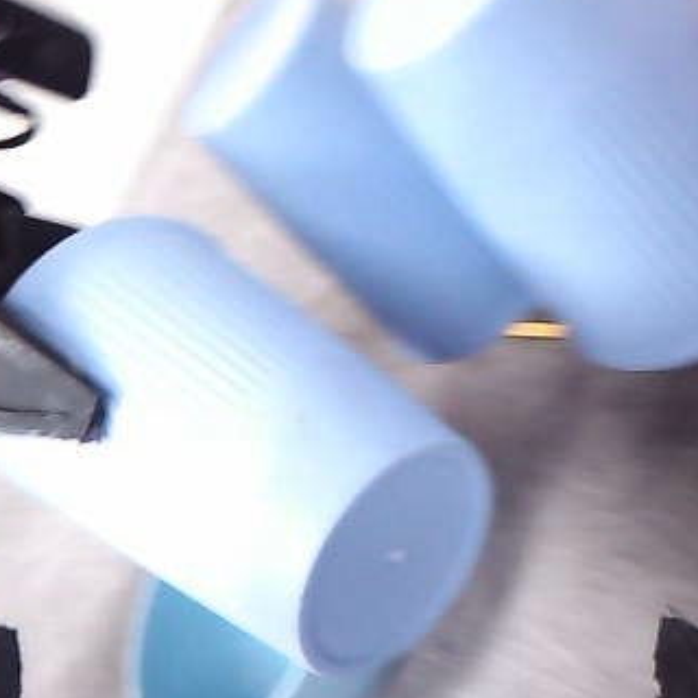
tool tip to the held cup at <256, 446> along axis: 9.0 centimeters.
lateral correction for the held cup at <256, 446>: Left.
